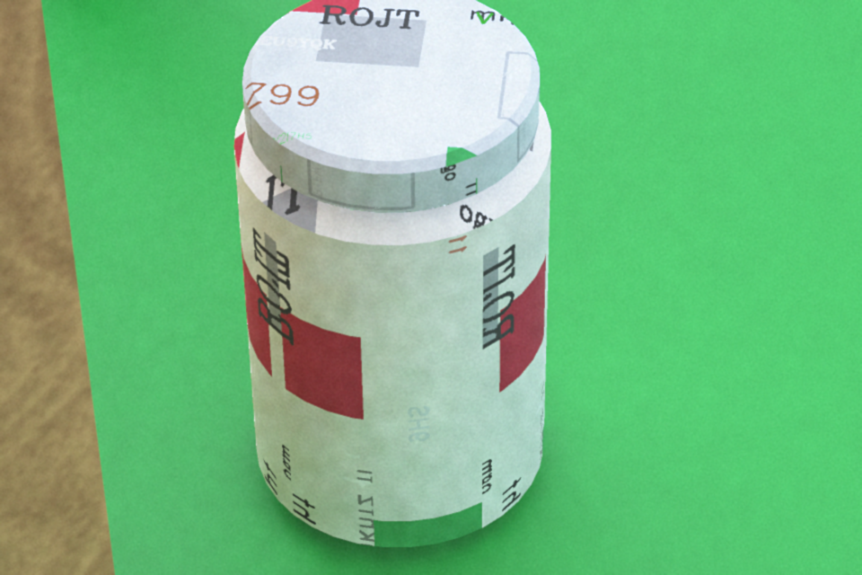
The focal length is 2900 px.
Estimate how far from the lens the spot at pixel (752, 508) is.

Approximately 28.1 in.

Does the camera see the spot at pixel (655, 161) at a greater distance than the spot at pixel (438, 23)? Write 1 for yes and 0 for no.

1

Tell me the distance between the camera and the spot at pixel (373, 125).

Approximately 24.7 in.

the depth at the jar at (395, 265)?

Approximately 25.0 in.

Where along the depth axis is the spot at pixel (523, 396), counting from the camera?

Approximately 27.0 in.

